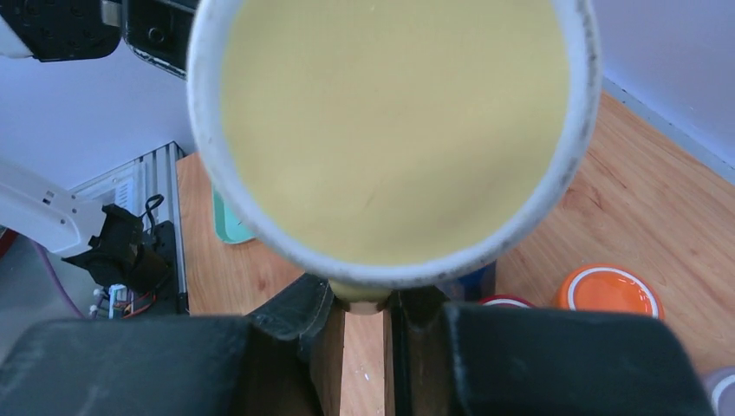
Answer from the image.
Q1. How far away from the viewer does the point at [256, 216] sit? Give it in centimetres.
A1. 6.5 cm

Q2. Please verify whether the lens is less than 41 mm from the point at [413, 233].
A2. no

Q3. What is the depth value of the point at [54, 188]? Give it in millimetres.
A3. 425 mm

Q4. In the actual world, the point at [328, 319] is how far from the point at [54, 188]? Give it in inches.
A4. 19.5 in

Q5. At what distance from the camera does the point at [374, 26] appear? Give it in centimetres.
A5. 6.0 cm

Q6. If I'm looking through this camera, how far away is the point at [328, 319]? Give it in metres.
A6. 0.080 m

